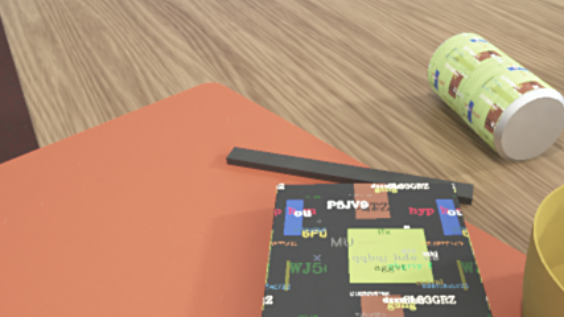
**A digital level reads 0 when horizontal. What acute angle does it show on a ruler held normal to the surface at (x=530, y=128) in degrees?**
0°

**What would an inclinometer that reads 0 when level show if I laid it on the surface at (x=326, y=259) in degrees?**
0°

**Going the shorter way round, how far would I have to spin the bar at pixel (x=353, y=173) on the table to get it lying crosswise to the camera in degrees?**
19°

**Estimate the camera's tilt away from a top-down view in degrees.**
55°

